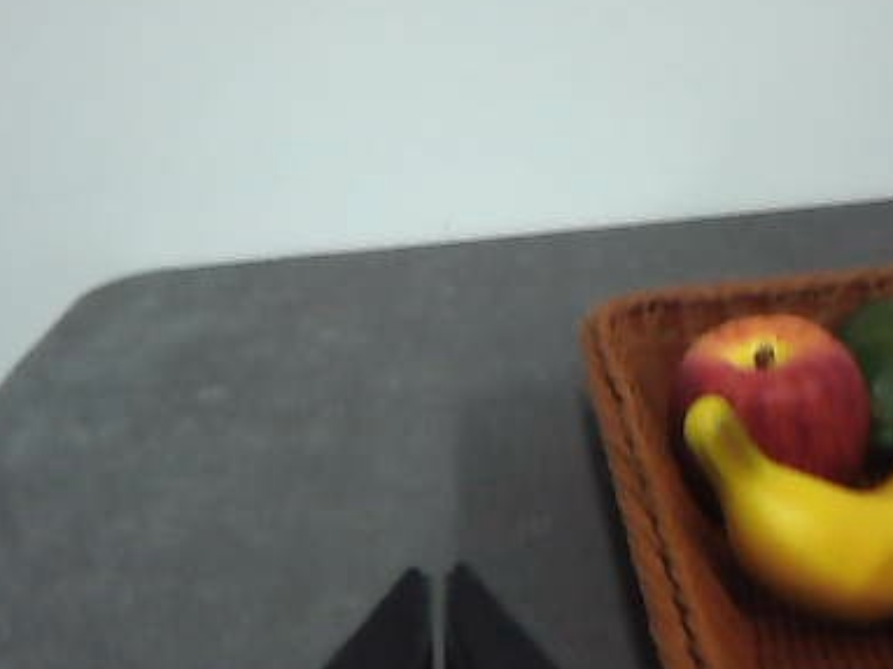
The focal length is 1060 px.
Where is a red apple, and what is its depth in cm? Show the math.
Position in the image: (786, 376)
Opposite edges: (682, 359), (868, 413)
Span in pixels = √((868 − 682)² + (413 − 359)²) = 194 px
True span ≈ 6.4 cm
Distance = focal length × true span ÷ span in pixels = 1060 × 6.4 ÷ 194 = 35.0 cm
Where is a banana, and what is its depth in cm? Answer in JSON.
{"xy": [849, 553], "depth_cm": 30.5}
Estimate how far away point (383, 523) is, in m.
0.43
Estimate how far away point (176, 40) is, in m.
0.68
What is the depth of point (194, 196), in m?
0.73
